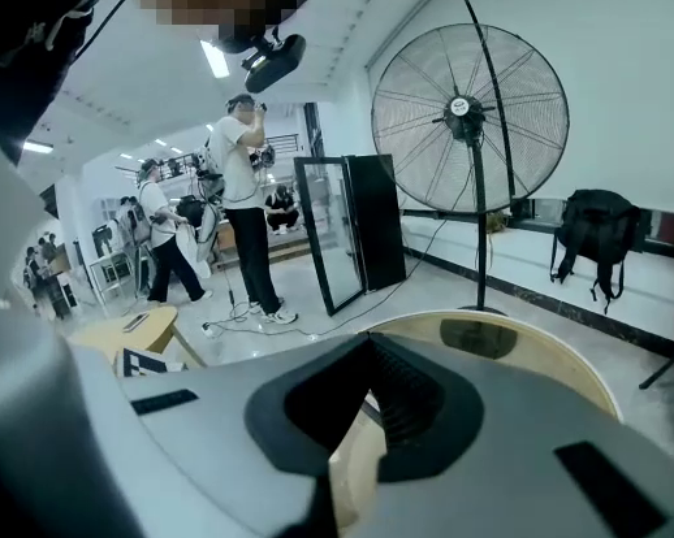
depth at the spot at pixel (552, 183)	0.7m
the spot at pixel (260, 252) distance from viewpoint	1.5m
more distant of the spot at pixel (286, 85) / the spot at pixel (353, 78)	The spot at pixel (286, 85)
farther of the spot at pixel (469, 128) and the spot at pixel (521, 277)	The spot at pixel (521, 277)
